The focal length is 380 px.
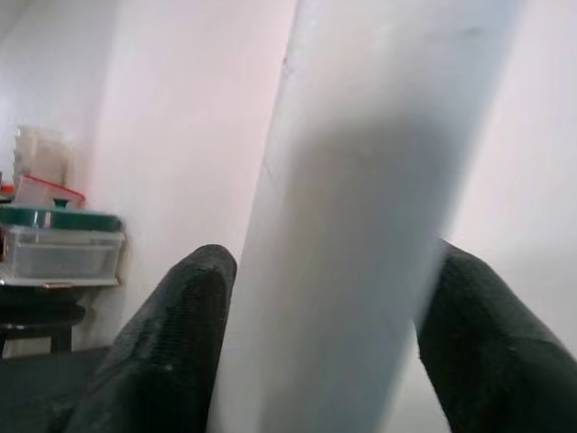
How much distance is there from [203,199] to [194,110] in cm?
19.4

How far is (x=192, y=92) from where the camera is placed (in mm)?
811

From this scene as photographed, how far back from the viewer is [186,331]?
0.064 meters

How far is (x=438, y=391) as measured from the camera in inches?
2.87

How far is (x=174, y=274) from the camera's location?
7.7 centimetres

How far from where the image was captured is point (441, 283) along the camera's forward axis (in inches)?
2.94

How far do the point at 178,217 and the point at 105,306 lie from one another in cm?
36.3

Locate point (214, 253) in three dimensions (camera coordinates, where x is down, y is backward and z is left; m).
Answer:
(0.009, -0.088, 0.017)

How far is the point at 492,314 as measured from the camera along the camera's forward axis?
6.5cm

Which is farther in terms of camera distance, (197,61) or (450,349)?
(197,61)

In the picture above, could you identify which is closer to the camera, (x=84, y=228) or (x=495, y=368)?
(x=495, y=368)

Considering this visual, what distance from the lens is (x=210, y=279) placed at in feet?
0.254

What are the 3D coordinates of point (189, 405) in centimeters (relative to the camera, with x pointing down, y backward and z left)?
(3.0, -5.9, 1.6)

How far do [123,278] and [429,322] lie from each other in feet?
3.237

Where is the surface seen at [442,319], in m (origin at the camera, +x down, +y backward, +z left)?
(0.020, -0.072, -0.030)

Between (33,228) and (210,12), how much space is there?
23.67 inches

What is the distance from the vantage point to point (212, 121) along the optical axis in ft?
2.574

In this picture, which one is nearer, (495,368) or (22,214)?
(495,368)

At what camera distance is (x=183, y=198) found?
2.709 ft

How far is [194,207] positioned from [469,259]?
772 millimetres
